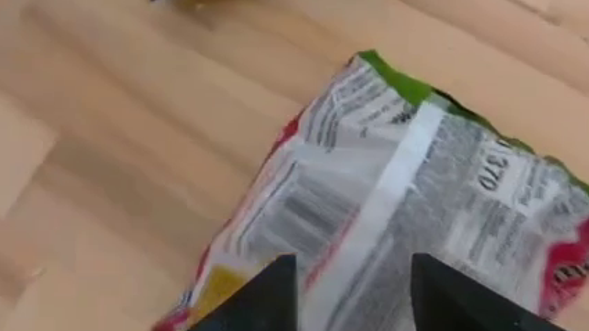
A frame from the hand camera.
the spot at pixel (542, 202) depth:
12.5 centimetres
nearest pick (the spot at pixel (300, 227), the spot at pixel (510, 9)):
The spot at pixel (300, 227)
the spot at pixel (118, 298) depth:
17.6 centimetres
